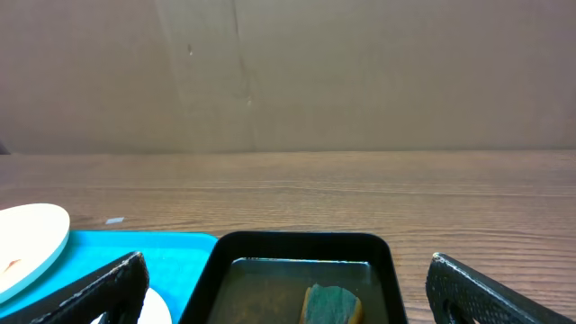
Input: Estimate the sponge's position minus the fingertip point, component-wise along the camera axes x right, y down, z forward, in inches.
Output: (1.6, 3.6, 6.2)
